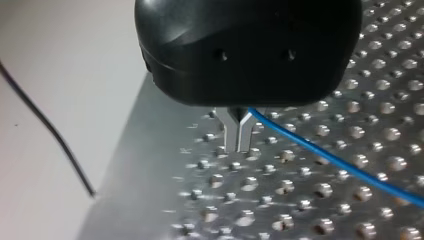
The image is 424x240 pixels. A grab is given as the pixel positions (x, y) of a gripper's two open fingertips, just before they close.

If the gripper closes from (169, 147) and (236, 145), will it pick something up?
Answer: No

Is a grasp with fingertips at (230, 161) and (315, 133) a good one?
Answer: Yes

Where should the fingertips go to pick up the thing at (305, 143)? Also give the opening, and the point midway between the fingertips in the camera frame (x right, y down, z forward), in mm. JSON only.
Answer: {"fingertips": [[275, 112], [283, 168]], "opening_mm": 39, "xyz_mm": [37, 6, 177]}

